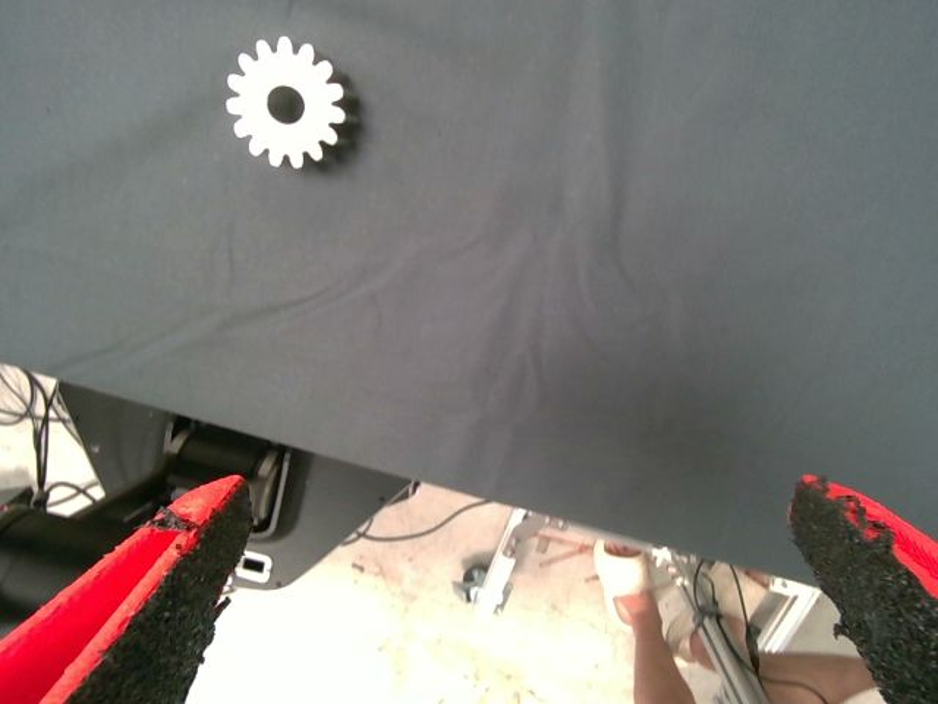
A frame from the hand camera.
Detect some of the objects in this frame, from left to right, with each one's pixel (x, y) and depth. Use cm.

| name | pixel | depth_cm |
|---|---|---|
| white gear | [282, 68] | 24.5 |
| caster wheel | [474, 578] | 132.0 |
| white sandal | [619, 575] | 136.2 |

